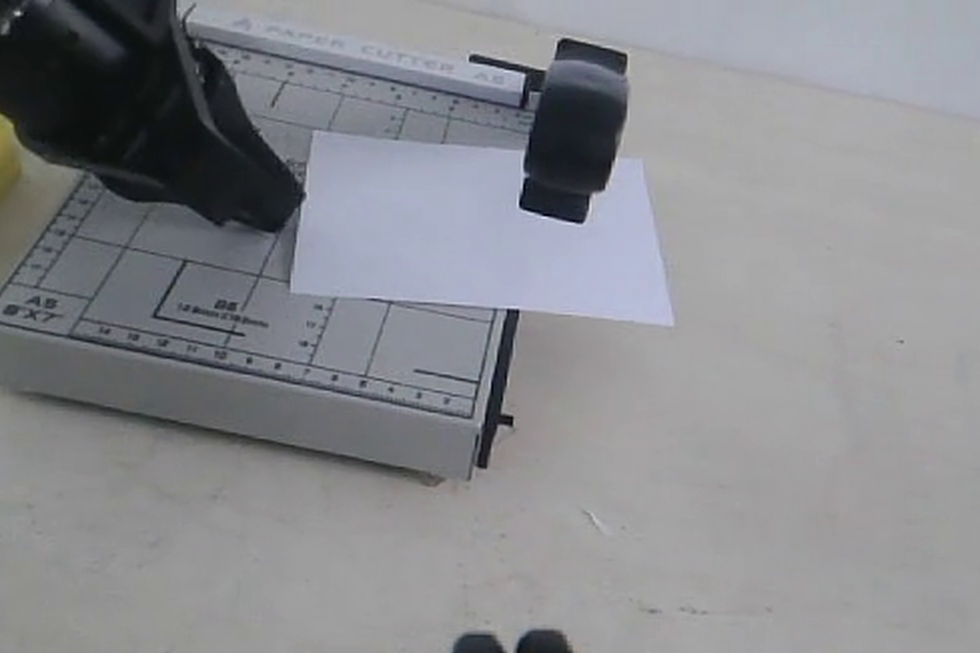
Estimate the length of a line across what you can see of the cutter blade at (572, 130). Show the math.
Real span: about 2.3 cm
Edge pixels: (534, 121), (617, 142)
Span in pixels = sqrt((617 - 534)^2 + (142 - 121)^2) = 86 px
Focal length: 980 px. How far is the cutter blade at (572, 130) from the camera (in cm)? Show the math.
Distance from the camera = focal length * real span / span in pixels = 980 * 2.3 / 86 = 26.2 cm
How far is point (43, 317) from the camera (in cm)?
34.6
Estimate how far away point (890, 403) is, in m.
0.437
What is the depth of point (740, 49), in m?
0.607
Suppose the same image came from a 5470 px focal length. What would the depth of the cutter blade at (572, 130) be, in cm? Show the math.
Distance from the camera = focal length * real span / span in pixels = 5470 * 2.3 / 86 = 146.3 cm
